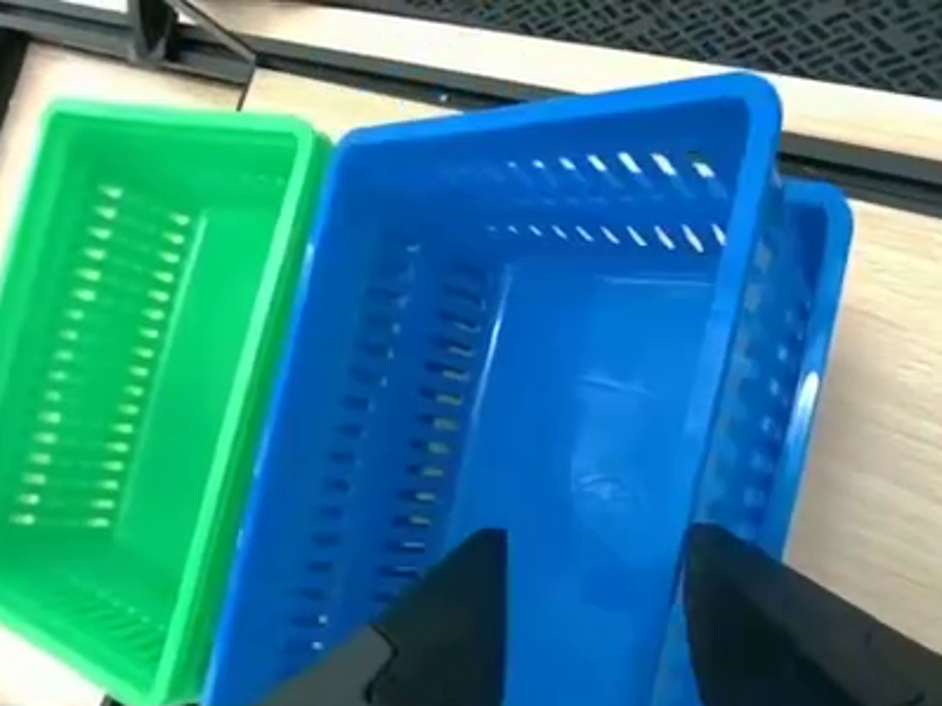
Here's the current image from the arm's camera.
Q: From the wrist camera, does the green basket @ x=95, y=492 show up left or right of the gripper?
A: Aligning the TCP with the green basket @ x=95, y=492 requires a shift to the left.
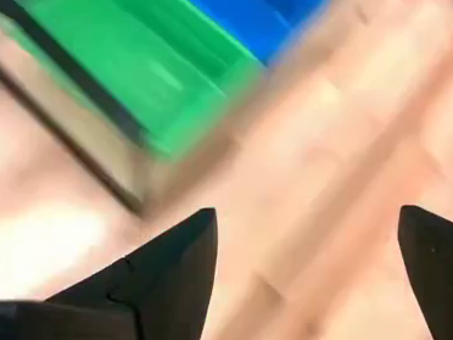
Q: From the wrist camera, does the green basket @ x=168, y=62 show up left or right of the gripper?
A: Aligning the TCP with the green basket @ x=168, y=62 requires a shift to the left.
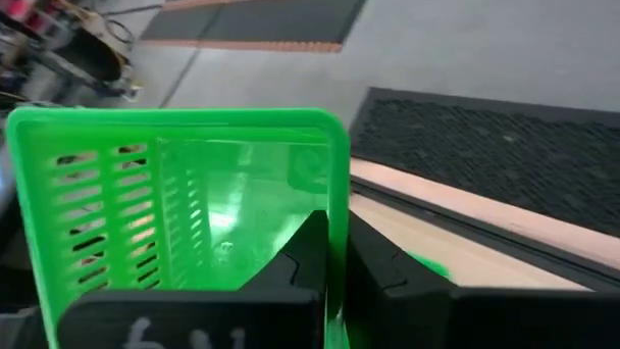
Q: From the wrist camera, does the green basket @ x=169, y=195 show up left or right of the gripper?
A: Aligning the TCP with the green basket @ x=169, y=195 requires a shift to the left.
